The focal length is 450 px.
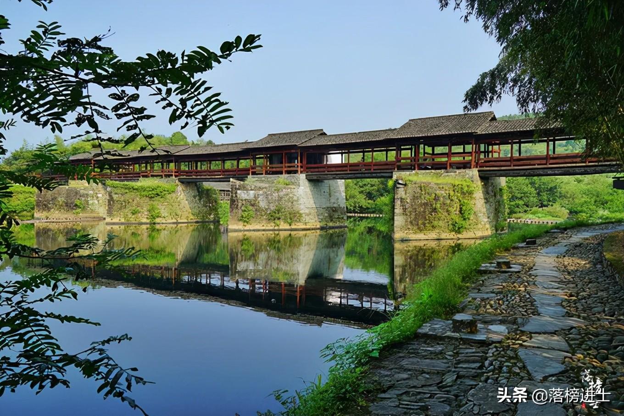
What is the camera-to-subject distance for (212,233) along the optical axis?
27.4 meters

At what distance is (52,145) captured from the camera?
1.51 m

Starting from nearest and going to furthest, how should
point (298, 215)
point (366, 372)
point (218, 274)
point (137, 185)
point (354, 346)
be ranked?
point (366, 372), point (354, 346), point (218, 274), point (298, 215), point (137, 185)

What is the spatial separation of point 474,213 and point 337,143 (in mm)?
8490

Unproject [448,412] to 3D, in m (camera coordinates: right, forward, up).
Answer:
(0.92, 3.01, -1.37)

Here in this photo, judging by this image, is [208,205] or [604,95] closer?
[604,95]

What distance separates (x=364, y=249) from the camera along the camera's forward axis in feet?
62.8

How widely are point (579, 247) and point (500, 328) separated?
767 cm

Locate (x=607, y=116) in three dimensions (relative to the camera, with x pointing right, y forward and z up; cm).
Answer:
(306, 466, 94)

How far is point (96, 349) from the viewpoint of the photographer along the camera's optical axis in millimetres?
1320

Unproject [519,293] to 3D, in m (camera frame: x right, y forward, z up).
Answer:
(2.83, 6.12, -1.17)

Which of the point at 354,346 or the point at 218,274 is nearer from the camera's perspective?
the point at 354,346

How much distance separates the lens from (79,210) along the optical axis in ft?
110

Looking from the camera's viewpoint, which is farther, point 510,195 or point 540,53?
point 510,195

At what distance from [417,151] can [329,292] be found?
13.4 m

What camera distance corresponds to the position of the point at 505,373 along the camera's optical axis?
355cm

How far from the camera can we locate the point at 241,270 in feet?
46.9

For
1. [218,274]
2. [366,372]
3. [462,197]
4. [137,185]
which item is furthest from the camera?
[137,185]

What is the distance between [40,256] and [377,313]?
820cm

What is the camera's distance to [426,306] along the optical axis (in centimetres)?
548

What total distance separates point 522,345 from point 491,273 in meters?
4.05

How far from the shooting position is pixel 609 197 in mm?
31953

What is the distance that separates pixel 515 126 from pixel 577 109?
14646 mm
